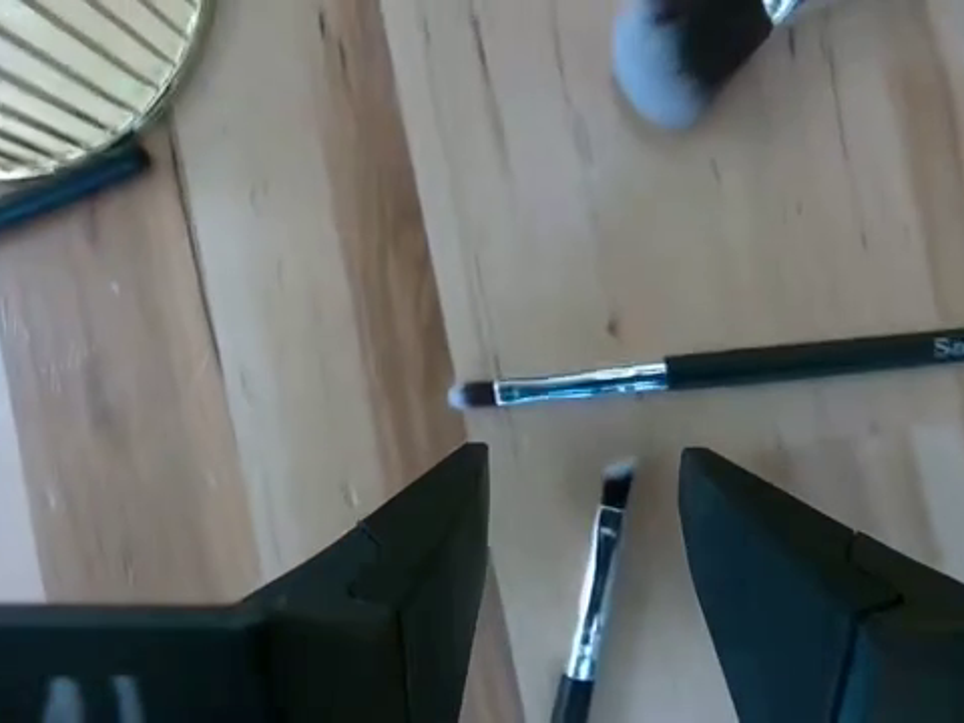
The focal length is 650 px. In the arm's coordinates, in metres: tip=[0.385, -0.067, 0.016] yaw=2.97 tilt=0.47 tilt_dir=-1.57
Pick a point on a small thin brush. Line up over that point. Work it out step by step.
Small thin brush: pixel (591, 583)
Spot straight below the gripper: (597, 479)
Offset right in the image ≈ -0.002 m
Offset up in the image ≈ -0.019 m
Image right, in the arm's axes = (cos(yaw), sin(yaw)) = (cos(2.97), sin(2.97)) = (-0.985, 0.171)
Image up, in the arm's axes = (-sin(yaw), cos(yaw)) = (-0.171, -0.985)
Move = offset right × image right + offset up × image up = -0.002 × (-0.985, 0.171) + (-0.019) × (-0.171, -0.985) = (0.005, 0.018) m
New position = tip + move = (0.385, -0.067) + (0.005, 0.018) = (0.390, -0.049) m
Length of the move = √(0.005² + 0.018²) = 0.019 m
Lined up before the move (within 0.02 m)? 0.019 < 0.02, so yes
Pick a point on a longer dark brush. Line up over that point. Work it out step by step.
Longer dark brush: pixel (814, 362)
Spot straight below the gripper: (597, 479)
Offset right in the image ≈ 0.037 m
Offset up in the image ≈ 0.020 m
Image right, in the arm's axes = (cos(yaw), sin(yaw)) = (cos(2.97), sin(2.97)) = (-0.985, 0.171)
Image up, in the arm's axes = (-sin(yaw), cos(yaw)) = (-0.171, -0.985)
Move = offset right × image right + offset up × image up = 0.037 × (-0.985, 0.171) + 0.020 × (-0.171, -0.985) = (-0.040, -0.013) m
New position = tip + move = (0.385, -0.067) + (-0.040, -0.013) = (0.345, -0.080) m
Length of the move = √((-0.040)² + (-0.013)²) = 0.042 m
Lined up before the move (within 0.02 m)? 0.042 ≥ 0.02, so no
